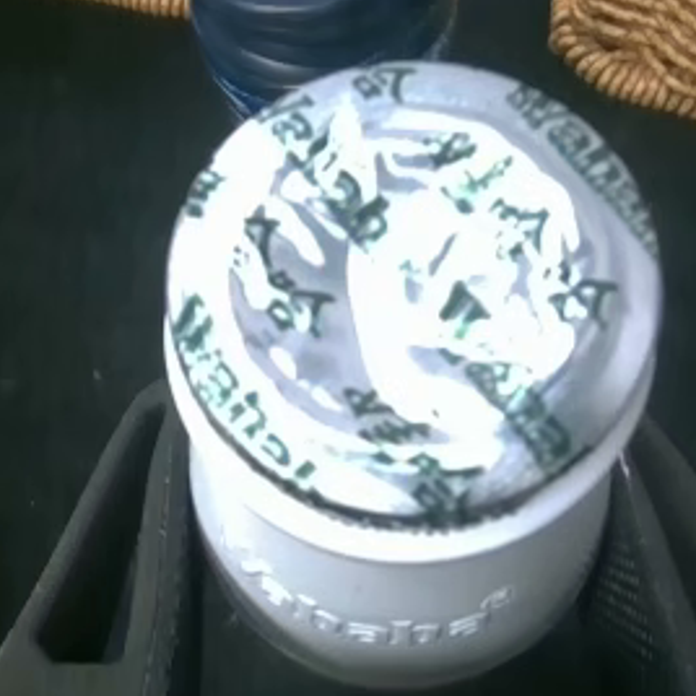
Camera-relative depth: does the bottle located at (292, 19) move closer or farther to get to the foil lid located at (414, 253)?
Closer.
To get to the foil lid in this view, which way must the bottle slide, left or right?
Right.
Is the foil lid more than 100 millimetres wide?
No.
Which way does the bottle have to go in the picture to reach the foil lid? Up or down?
Down.
